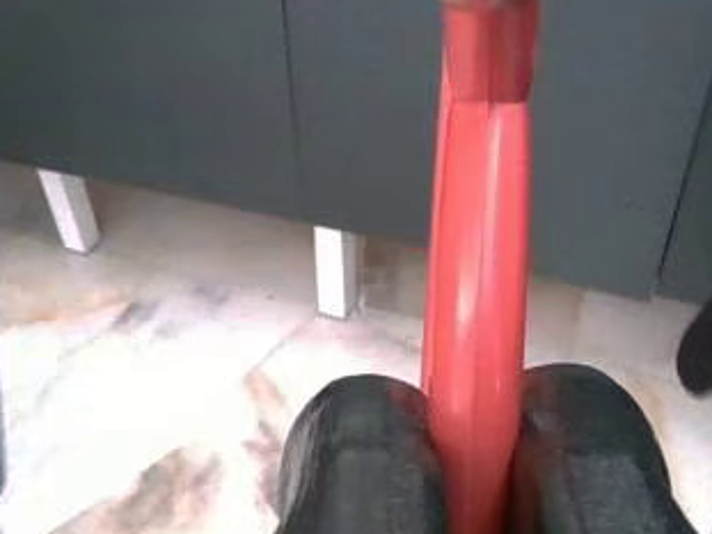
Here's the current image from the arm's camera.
- If you stretched a string from the spot at pixel (470, 138) straight to the spot at pixel (273, 193), how long would it be in cm?
- 92.6 centimeters
- How far would I have to move to get from the spot at pixel (333, 276) to the spot at pixel (88, 496) in a straight line in cm?
- 38.5 centimeters
- Does the spot at pixel (582, 415) appear closer to the camera than the spot at pixel (273, 193) in this picture? (Y/N)
- Y
- the depth at the spot at pixel (88, 496) in cm?
- 100.9 centimeters
- From the camera's point of view, which is nearer: the spot at pixel (333, 276) or the spot at pixel (266, 8)?
- the spot at pixel (266, 8)
